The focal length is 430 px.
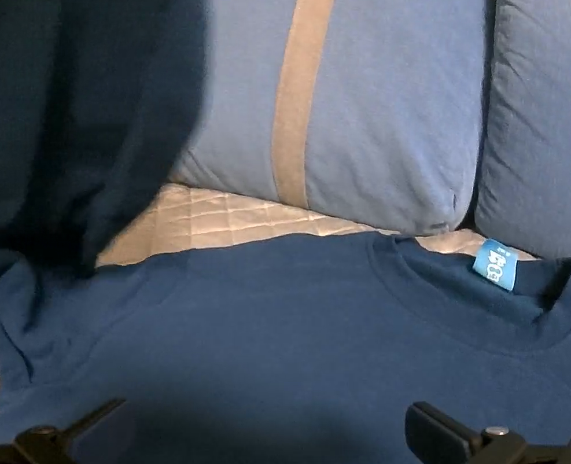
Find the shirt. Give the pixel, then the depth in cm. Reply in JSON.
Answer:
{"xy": [304, 350], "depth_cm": 26.9}

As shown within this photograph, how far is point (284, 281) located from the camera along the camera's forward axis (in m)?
0.33

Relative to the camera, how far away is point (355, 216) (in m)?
0.46

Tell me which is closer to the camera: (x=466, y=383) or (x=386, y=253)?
(x=466, y=383)

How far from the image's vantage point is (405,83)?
385 mm

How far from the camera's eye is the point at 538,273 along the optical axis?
311 millimetres

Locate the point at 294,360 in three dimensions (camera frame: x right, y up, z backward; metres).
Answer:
(0.006, -0.080, -0.261)

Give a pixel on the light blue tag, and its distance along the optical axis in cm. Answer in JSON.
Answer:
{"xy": [494, 264], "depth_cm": 32.1}

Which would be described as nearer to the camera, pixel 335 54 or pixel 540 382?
pixel 540 382

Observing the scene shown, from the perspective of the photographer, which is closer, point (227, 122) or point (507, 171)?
point (507, 171)

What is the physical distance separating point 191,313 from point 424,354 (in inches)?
6.57

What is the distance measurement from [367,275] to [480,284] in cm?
9.1

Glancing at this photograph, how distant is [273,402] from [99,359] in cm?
12.7

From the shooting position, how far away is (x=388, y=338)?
0.28m

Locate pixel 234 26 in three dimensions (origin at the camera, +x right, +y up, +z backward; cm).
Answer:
(-5.8, 24.8, -47.3)

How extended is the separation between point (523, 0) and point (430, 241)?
26.0cm

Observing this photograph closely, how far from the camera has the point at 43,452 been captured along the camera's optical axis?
2.69 inches

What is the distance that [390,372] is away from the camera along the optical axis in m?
0.25

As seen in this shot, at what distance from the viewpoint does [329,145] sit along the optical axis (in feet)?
1.44
